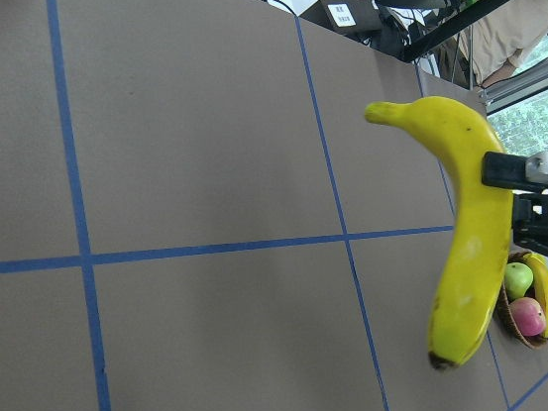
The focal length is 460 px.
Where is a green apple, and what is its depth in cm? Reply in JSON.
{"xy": [518, 274], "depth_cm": 103.9}
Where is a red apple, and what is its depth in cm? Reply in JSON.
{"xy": [527, 313], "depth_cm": 99.7}
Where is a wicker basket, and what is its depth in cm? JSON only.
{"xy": [533, 343], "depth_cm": 103.8}
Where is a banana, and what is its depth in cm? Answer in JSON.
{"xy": [545, 286], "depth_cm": 104.6}
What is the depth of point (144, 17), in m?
0.56
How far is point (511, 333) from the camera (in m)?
1.05
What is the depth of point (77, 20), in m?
0.49
